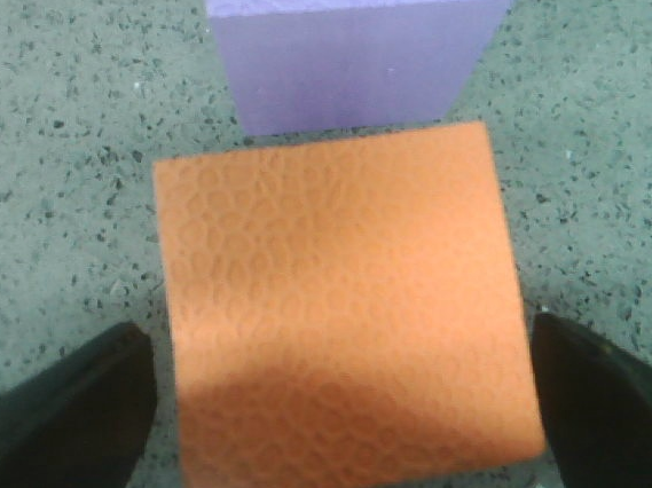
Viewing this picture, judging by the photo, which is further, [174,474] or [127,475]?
[174,474]

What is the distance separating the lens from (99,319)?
157 mm

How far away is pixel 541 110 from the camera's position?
6.87 inches

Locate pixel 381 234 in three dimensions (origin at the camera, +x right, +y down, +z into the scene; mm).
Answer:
(10, -2, 102)

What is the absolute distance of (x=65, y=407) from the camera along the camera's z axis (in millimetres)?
77

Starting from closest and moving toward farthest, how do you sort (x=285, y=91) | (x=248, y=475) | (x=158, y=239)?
(x=248, y=475) → (x=285, y=91) → (x=158, y=239)

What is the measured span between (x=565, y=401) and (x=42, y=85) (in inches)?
6.46

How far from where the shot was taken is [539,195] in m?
0.169

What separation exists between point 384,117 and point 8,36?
11.8 cm

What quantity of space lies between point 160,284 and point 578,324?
0.109m

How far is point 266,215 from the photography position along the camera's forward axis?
4.00 inches

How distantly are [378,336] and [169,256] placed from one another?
0.039 metres

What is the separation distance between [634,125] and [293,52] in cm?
11.8

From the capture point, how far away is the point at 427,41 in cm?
12.2

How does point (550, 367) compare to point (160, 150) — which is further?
point (160, 150)

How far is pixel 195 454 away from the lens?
9.4 centimetres

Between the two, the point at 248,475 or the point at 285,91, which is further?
the point at 285,91

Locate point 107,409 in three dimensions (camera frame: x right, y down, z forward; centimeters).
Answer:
(-3.3, 2.5, 8.8)

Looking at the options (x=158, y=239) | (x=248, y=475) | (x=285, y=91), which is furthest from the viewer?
(x=158, y=239)

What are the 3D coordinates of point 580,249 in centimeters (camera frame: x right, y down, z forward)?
(7.6, 0.2, 16.6)

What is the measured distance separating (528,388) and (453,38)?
75 millimetres

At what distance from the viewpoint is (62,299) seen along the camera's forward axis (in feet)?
0.518

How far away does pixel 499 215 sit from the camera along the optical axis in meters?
0.104
